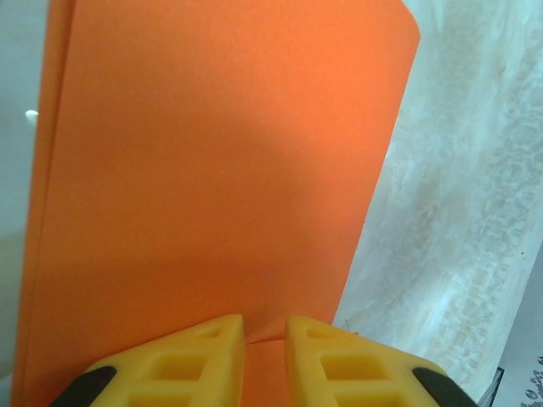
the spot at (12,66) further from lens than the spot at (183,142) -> no
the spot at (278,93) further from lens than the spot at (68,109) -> yes
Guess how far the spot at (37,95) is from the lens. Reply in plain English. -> In this image, the depth of the spot at (37,95) is roughly 4.9 centimetres.
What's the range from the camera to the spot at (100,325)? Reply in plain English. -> The z-distance from the camera to the spot at (100,325) is 6.5 centimetres.
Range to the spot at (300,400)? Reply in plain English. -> Relative to the camera, the spot at (300,400) sits at a depth of 6.3 centimetres.
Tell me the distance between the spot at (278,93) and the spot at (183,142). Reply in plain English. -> The direct distance between the spot at (278,93) and the spot at (183,142) works out to 2.6 centimetres.
